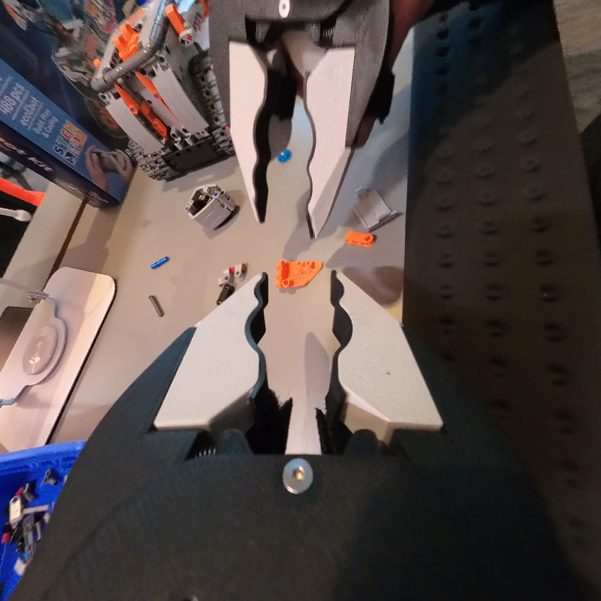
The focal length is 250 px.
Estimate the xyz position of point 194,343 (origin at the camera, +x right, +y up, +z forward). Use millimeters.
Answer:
(-36, -15, 85)

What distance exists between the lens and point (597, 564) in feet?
0.34

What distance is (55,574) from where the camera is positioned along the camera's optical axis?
4.1cm

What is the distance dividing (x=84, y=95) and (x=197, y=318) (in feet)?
1.13

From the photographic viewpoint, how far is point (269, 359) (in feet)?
0.69

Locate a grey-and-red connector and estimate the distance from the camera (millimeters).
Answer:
(234, 272), 244 millimeters

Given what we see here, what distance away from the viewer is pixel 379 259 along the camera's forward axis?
20.1 centimetres

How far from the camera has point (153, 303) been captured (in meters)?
0.28

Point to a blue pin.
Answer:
(159, 263)

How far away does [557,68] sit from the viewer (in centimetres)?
17.4

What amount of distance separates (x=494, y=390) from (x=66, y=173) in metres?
0.49

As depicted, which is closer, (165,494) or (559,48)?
(165,494)

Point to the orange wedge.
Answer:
(297,273)

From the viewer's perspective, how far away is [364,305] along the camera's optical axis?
0.343ft

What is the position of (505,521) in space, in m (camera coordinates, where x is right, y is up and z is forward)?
(0.038, -0.041, 0.046)

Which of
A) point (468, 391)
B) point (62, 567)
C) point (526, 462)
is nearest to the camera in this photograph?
point (62, 567)

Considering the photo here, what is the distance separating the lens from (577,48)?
0.97m

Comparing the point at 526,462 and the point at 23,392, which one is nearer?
the point at 526,462

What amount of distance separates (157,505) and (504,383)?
0.520 ft

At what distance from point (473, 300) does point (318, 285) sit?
0.358ft
